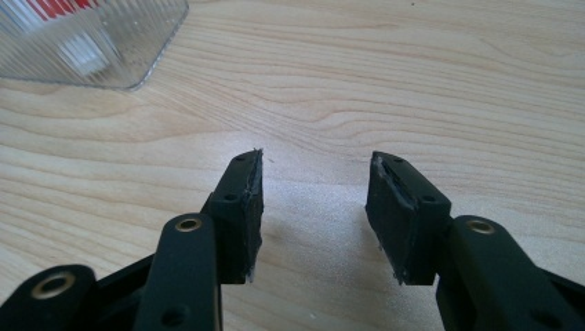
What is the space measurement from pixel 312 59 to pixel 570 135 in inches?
4.79

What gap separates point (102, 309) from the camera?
2.31 inches

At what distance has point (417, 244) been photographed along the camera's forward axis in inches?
2.89

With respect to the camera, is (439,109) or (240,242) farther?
(439,109)

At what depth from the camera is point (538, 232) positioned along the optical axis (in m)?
0.108

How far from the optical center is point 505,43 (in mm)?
156

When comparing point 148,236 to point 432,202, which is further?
point 148,236

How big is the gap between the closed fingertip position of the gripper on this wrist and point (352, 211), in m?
0.020

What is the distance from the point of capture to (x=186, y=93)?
0.522ft

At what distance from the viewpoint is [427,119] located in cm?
13.7

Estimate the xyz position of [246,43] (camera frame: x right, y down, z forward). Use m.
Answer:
(-0.027, -0.071, 0.175)

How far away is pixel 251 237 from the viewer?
80 millimetres

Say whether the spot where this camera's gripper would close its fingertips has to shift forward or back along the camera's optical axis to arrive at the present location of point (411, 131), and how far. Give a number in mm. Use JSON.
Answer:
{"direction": "forward", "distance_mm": 22}

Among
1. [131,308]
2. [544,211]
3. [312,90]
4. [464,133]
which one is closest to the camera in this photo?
[131,308]

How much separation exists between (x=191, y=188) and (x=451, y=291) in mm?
104

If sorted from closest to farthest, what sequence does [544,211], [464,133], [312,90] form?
[544,211]
[464,133]
[312,90]

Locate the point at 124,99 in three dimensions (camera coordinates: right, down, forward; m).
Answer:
(-0.090, -0.035, 0.161)

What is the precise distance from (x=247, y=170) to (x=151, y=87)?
108 millimetres

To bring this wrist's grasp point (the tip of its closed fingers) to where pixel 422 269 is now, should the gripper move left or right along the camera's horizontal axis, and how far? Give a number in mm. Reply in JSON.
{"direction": "right", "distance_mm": 24}

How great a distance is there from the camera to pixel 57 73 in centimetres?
16.3

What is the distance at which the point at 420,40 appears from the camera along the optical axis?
16.3 centimetres

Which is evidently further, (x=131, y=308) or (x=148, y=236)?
(x=148, y=236)

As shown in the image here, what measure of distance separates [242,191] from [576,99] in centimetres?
15.7

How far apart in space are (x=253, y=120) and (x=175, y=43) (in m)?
0.081

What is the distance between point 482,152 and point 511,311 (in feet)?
0.315

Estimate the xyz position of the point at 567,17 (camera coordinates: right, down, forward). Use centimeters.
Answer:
(14.9, -8.0, 16.2)

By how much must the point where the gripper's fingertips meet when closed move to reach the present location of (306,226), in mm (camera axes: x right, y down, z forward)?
(-3, 17, 5)
